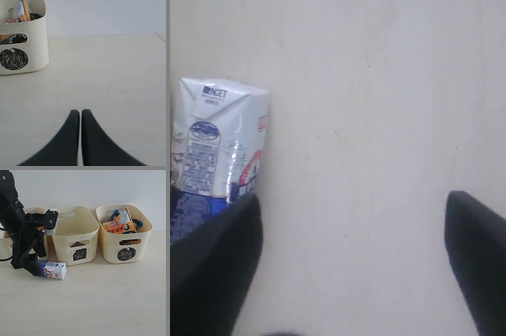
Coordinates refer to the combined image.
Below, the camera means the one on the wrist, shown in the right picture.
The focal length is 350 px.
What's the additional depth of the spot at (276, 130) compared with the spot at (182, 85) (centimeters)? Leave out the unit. 6.5
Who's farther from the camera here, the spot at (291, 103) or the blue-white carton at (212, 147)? spot at (291, 103)
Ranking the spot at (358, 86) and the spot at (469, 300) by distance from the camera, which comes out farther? spot at (358, 86)
